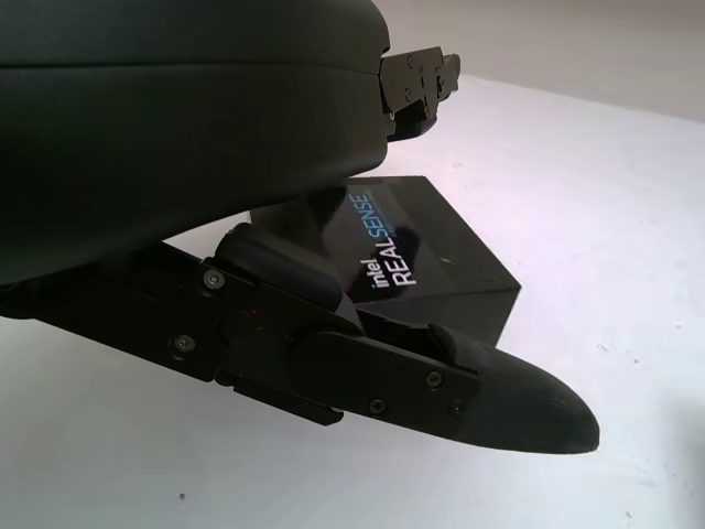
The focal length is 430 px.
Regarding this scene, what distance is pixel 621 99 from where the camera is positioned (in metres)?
0.43

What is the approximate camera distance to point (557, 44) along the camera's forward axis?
0.42 metres

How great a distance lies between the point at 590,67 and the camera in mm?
425
